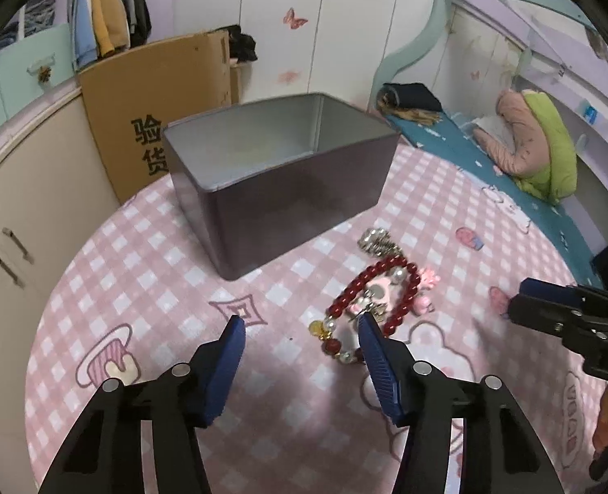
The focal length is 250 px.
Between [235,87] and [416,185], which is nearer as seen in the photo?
[416,185]

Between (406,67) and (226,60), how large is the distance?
3.535 ft

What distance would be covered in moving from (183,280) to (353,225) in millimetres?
126

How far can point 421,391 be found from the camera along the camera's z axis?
6.3 centimetres

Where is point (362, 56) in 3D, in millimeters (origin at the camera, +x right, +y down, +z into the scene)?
(331, -1079, 1095)

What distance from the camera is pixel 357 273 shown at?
160mm

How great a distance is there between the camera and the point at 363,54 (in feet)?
3.559

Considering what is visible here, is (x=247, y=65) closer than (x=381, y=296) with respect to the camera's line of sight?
No

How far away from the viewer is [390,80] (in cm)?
119.1

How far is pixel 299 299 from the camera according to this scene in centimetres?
14.4

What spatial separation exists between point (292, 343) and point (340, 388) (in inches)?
1.37

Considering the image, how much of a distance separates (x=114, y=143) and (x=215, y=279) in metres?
0.810

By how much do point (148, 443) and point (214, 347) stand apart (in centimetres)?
7.7

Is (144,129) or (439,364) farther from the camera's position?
(144,129)

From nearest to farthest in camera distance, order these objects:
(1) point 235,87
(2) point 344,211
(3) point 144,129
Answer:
1. (2) point 344,211
2. (3) point 144,129
3. (1) point 235,87

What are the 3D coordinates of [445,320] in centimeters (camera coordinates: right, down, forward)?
(9.3, 4.7, 14.2)

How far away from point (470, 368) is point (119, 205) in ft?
3.641

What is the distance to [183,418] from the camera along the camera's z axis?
5.0cm

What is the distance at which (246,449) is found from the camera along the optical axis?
0.088m

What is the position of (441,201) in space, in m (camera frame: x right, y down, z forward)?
(0.136, -0.046, 0.223)

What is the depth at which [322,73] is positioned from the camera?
3.842ft

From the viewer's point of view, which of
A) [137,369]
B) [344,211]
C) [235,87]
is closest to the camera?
[137,369]

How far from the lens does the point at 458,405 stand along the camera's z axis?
55 mm
